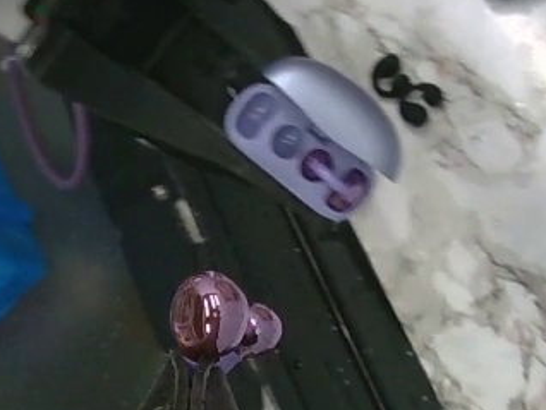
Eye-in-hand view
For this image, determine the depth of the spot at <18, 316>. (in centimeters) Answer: 52.9 cm
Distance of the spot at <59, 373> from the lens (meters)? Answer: 0.503 m
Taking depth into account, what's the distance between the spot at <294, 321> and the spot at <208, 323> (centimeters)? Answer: 30.6 cm
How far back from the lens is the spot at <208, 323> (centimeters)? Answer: 13.3 cm
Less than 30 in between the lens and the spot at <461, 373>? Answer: yep
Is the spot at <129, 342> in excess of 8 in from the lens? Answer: yep
